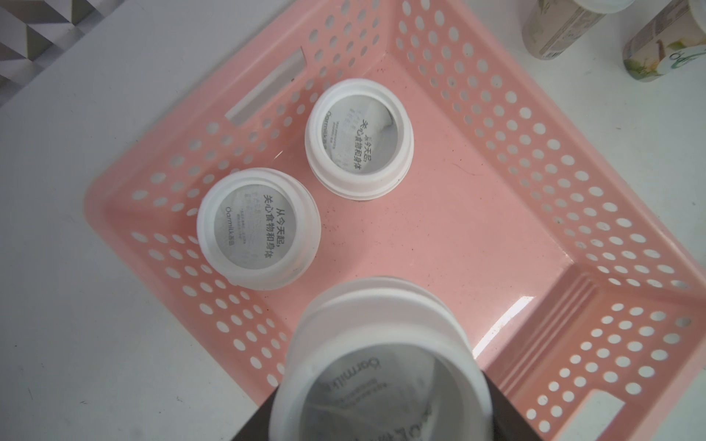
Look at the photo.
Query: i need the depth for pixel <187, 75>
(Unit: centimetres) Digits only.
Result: 23.6
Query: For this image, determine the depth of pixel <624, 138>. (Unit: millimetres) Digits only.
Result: 263
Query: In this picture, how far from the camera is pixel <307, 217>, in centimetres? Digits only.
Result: 15.8
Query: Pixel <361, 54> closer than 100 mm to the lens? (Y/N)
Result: N
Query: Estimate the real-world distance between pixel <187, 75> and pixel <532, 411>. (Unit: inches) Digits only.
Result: 16.8
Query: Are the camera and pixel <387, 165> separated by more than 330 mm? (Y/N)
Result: N
